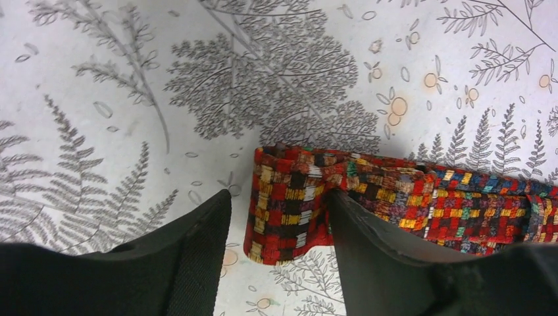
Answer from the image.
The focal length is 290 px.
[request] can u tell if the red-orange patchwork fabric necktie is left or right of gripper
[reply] Right.
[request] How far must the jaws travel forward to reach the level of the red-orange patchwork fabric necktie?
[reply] 12 millimetres.
